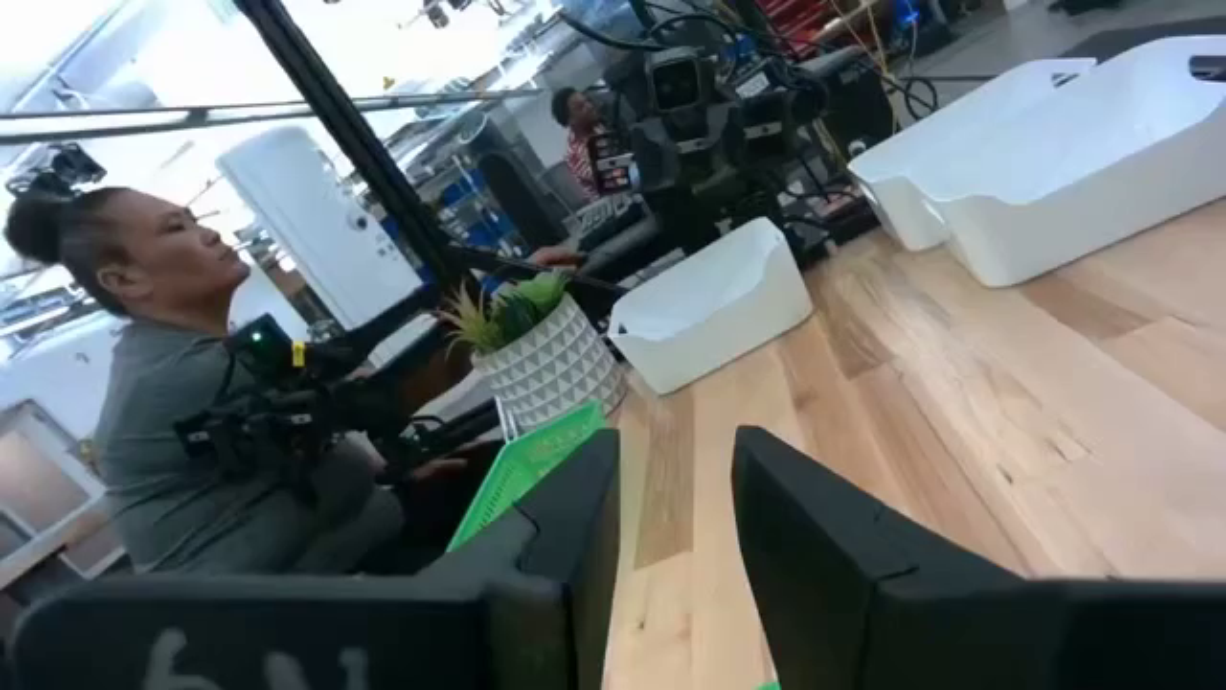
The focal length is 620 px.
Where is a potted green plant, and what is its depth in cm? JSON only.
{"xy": [543, 357], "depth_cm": 67.1}
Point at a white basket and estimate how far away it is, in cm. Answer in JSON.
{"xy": [1006, 96], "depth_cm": 64.5}
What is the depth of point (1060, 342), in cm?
36.1
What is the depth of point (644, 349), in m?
0.62
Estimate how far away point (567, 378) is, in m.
0.68
